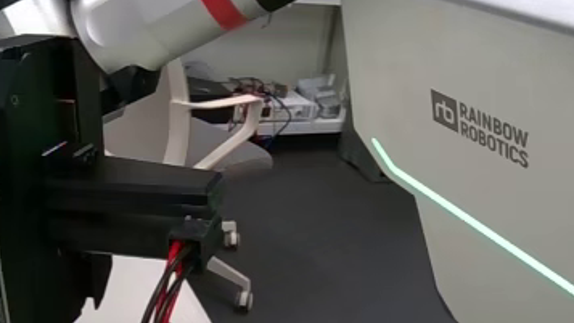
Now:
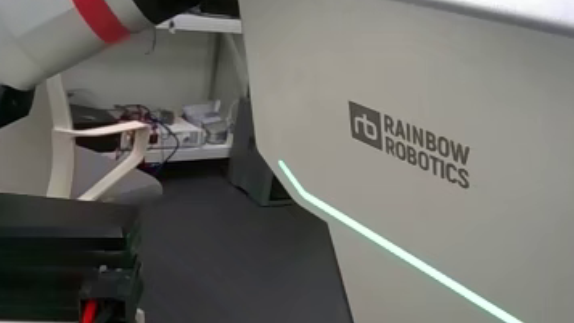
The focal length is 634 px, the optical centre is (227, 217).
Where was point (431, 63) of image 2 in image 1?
[498, 61]
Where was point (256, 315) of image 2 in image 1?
[360, 290]
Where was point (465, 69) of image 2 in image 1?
[524, 68]
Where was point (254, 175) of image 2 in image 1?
[365, 150]
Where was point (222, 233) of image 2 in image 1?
[330, 207]
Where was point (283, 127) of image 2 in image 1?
[377, 110]
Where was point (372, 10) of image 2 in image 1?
[451, 14]
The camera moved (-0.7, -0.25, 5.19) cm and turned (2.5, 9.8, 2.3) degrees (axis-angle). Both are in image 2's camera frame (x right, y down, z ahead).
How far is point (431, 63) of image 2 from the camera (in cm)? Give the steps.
Match in image 1: (498, 61)
Lens distortion: small
Without the rotation = (498, 61) rotated by (-2.5, -9.8, -2.3) degrees = (370, 90)
Shift in x = 370 - 431 = -61 px
Pixels from centre = 370 - 227 = 143 px
Depth = (focal length × move right - pixels from centre × move ahead) / shift = (634 × (-0.7) - 143 × 5.19) / (-61) = (-443.8 - 742.17) / (-61) = -1185.97 / (-61) = 19.4 cm
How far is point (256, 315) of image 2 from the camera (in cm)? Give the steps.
Match in image 1: (360, 290)
Lens distortion: small
Without the rotation = (360, 290) rotated by (-2.5, -9.8, -2.3) degrees = (253, 313)
Shift in x = 253 - 256 = -3 px, too small to triangulate
Depth ≈ 247.5 cm
